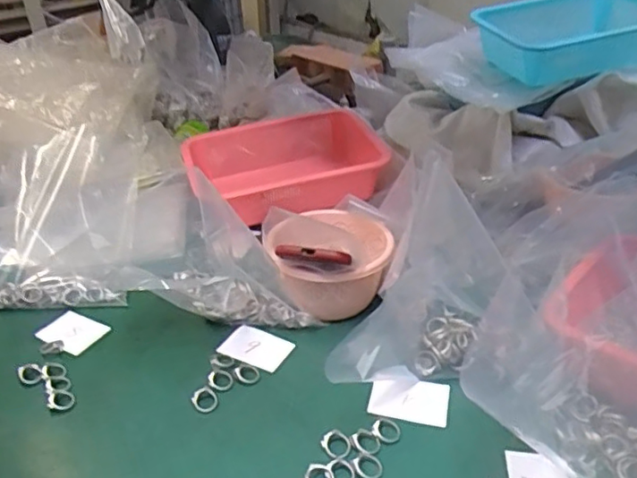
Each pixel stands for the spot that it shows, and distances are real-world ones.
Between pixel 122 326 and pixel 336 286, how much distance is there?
0.880ft

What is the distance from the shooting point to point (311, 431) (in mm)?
550

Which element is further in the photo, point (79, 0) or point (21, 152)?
point (79, 0)

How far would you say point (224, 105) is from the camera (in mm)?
1109

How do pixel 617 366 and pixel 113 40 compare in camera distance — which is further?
pixel 113 40

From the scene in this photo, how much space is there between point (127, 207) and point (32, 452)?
42.1 centimetres

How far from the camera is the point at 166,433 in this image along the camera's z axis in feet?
1.82

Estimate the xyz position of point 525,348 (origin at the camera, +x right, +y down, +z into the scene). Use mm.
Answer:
(209, 111, 601)

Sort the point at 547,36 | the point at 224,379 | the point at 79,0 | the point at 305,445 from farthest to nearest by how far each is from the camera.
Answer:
the point at 79,0, the point at 547,36, the point at 224,379, the point at 305,445

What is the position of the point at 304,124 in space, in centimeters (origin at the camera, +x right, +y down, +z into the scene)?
(-2.4, -19.8, 102.0)

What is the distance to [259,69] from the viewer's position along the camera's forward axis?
1066mm

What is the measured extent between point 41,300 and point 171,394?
0.820ft

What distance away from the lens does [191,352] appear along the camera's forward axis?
0.65m

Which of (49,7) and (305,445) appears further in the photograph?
(49,7)

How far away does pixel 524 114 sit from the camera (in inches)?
33.77

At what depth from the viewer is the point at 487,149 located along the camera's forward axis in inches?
34.73

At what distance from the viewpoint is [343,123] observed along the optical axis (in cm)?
102.0

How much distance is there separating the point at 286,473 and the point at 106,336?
0.29 metres

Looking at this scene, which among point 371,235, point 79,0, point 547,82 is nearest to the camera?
point 371,235

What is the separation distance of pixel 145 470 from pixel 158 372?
0.13 meters

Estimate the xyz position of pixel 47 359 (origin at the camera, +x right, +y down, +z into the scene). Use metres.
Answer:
(-0.303, 0.134, 0.651)

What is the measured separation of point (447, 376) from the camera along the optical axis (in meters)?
0.61

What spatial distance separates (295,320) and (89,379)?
23.5cm
